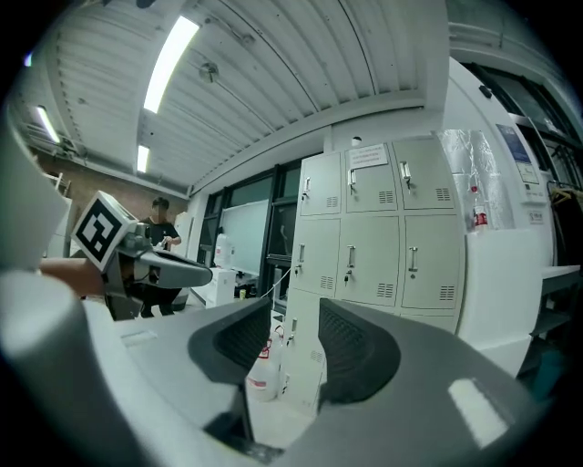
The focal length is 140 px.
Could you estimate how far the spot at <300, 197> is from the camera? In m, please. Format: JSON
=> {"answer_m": 0.898}
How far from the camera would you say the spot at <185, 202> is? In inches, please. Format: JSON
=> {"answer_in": 150.3}
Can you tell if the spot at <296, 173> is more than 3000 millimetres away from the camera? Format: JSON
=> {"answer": false}
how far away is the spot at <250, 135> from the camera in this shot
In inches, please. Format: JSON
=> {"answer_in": 73.8}
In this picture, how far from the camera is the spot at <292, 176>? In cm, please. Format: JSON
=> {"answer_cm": 213.1}
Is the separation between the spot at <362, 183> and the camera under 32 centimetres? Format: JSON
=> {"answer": false}
